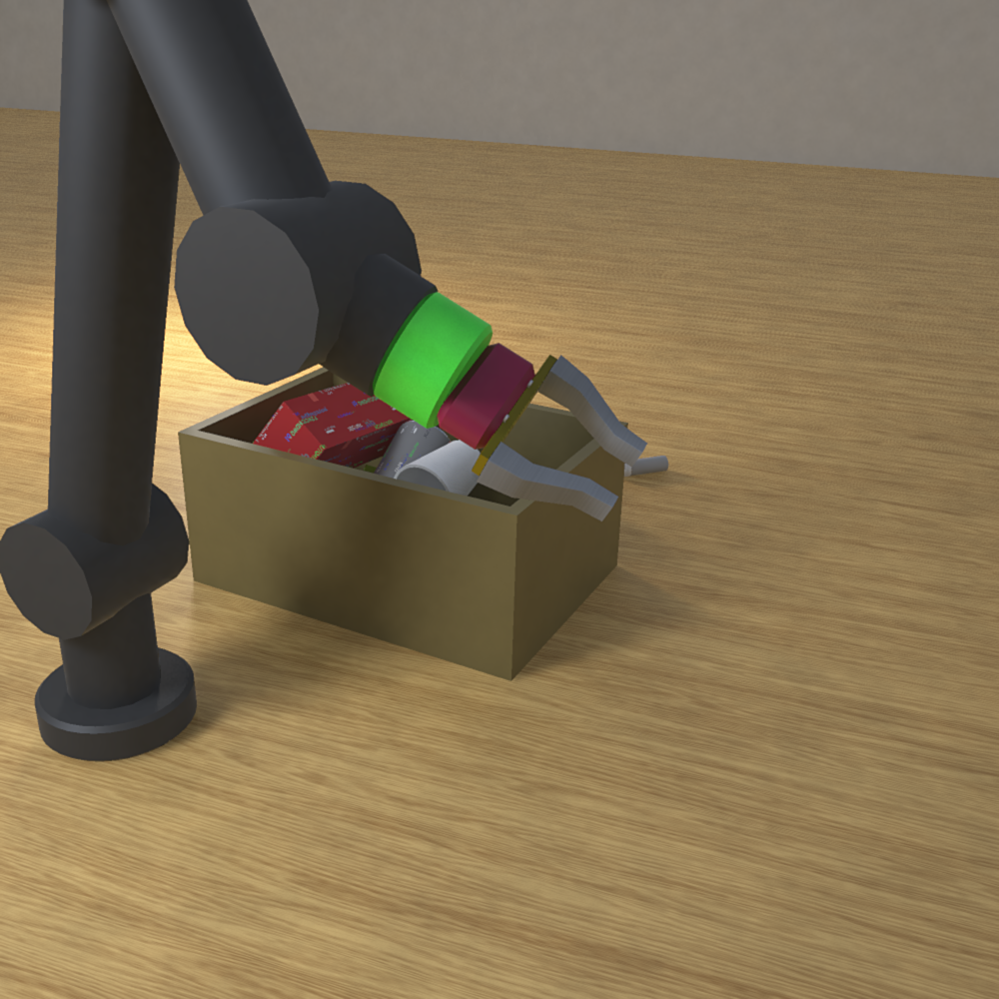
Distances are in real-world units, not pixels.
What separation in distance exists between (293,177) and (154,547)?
37.7cm

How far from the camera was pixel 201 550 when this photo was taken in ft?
3.780

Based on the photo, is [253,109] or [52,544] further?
[52,544]

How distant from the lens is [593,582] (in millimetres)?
1171

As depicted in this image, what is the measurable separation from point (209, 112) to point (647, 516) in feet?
2.765

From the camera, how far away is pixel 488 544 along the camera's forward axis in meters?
0.974

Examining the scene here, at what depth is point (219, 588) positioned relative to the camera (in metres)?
1.161

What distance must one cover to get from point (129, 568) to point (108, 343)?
0.627 ft

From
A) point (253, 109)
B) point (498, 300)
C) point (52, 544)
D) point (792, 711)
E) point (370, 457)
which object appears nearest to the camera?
point (253, 109)

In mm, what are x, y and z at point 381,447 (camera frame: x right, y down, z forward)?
(-131, -58, 1218)

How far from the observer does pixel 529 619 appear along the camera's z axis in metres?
1.028

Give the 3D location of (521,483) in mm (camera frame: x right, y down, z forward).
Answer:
(12, -9, 608)

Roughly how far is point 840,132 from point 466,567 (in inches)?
144.28

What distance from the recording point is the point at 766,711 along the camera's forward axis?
3.234 ft

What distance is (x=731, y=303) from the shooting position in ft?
7.491

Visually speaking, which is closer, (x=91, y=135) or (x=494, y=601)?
(x=91, y=135)

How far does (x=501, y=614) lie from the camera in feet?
3.266
